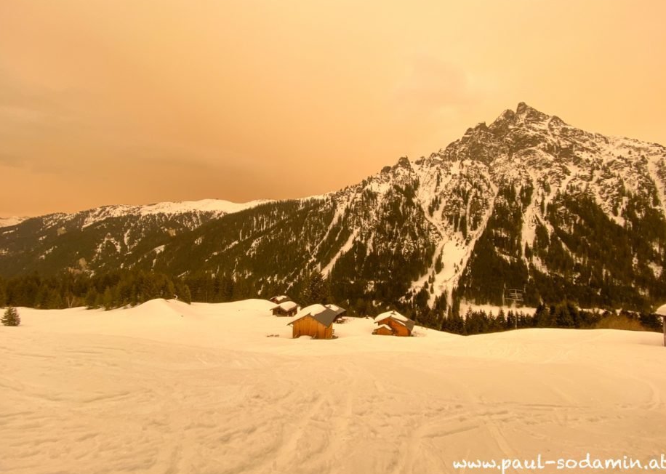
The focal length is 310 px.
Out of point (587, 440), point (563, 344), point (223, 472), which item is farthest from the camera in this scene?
point (563, 344)

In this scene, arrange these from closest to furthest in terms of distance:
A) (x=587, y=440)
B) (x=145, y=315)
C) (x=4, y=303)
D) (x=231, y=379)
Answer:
(x=587, y=440)
(x=231, y=379)
(x=145, y=315)
(x=4, y=303)

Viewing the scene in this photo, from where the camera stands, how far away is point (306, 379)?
13453 millimetres

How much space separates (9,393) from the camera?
26.4 feet

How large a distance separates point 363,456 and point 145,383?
312 inches

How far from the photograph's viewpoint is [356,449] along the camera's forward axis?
7327 mm

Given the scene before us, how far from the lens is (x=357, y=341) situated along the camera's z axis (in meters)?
34.2

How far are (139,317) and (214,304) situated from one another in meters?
26.1

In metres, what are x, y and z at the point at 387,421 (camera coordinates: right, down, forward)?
(1.65, 5.68, 9.29)

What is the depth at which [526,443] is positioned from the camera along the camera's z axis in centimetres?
832

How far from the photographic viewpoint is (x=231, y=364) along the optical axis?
15441 mm

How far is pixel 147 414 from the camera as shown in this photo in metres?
8.09

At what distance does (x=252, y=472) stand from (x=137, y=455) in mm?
2323

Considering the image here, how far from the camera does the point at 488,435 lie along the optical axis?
874 cm

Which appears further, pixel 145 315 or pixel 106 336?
pixel 145 315

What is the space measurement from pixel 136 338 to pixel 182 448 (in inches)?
597

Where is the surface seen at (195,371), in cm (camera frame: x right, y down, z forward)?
(-588, 582, 1296)

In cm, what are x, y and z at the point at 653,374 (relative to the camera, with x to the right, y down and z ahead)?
(1788, 775, 1713)

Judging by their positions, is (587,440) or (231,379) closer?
(587,440)

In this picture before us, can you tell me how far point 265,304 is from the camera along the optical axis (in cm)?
7929

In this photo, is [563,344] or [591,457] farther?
[563,344]

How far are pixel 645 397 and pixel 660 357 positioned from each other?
12.6 meters

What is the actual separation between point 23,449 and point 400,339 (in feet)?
117
